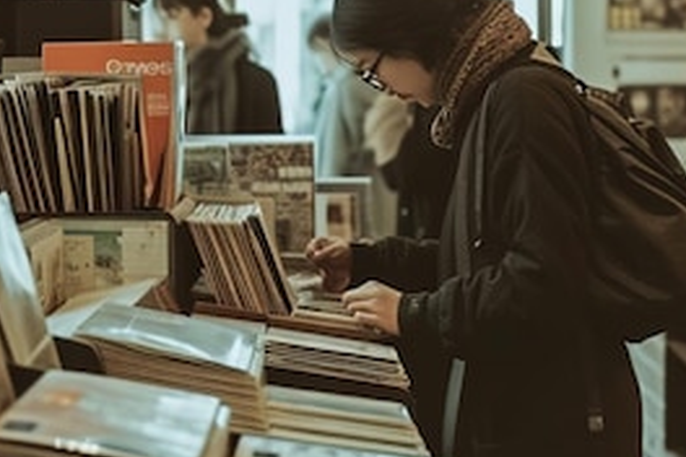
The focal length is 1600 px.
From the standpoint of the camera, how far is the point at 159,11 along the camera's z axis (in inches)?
200

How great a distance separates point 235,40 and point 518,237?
9.46 ft

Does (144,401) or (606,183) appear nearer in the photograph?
(144,401)

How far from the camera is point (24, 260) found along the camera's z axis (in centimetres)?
176

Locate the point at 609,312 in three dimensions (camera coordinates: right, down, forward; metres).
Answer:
(0.37, 0.12, 2.25)

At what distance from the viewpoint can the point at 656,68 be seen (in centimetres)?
838

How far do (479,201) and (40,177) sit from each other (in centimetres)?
79

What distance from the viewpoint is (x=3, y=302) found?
5.22 ft

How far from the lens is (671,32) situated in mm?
8413

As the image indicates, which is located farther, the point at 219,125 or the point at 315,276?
the point at 219,125

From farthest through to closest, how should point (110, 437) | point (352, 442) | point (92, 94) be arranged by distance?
point (92, 94)
point (352, 442)
point (110, 437)

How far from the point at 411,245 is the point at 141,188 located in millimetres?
496

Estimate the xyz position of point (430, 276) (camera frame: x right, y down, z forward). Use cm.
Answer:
(15, 9, 286)

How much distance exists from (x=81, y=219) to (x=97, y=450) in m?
1.35

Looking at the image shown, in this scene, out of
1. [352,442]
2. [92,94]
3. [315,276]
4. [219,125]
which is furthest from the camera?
[219,125]

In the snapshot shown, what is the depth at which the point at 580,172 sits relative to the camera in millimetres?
2219

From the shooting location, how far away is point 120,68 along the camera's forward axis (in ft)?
9.97

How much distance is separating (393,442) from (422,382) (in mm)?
988

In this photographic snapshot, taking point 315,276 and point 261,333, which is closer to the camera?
point 261,333

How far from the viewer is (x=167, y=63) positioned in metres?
3.02

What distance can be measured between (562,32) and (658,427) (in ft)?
10.1

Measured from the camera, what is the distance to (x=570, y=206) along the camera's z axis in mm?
2186

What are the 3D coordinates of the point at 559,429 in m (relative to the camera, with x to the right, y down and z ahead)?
(0.31, 0.28, 2.28)
